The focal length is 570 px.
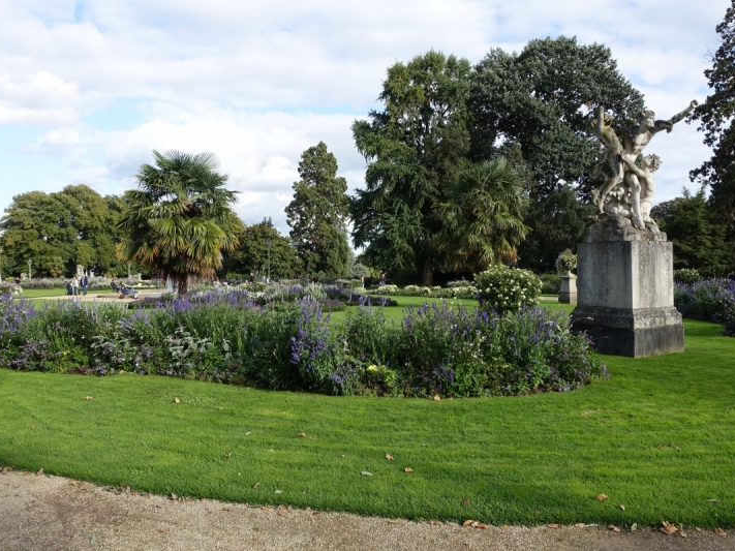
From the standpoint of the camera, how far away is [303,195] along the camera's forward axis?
54697mm

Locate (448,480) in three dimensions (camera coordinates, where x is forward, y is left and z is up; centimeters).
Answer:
(405, -58, -147)

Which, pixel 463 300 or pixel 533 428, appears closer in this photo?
pixel 533 428

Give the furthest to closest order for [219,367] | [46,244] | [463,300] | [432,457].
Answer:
[46,244] → [463,300] → [219,367] → [432,457]

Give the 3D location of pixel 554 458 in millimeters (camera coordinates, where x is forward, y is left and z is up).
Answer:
(4442, -1475, -1442)

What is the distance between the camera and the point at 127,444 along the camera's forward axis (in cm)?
498

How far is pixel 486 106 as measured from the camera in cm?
3741

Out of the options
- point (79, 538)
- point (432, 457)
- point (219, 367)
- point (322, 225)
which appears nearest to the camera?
point (79, 538)

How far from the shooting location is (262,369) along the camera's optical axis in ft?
24.0

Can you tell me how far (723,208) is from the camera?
29.2 m

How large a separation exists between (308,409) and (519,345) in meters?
2.69

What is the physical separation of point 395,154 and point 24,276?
1626 inches

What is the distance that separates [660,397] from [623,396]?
0.41 m

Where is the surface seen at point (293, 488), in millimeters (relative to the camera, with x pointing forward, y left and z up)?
(3946, 517, -1480)

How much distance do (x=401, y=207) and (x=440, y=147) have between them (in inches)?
178

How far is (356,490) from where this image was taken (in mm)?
3892

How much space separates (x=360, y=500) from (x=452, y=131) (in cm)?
3309

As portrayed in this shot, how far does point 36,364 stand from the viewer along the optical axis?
337 inches

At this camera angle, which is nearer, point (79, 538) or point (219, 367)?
point (79, 538)

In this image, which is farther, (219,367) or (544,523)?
(219,367)

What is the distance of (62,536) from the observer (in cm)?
341

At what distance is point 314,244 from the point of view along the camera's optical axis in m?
55.1

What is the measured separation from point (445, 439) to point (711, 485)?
201cm
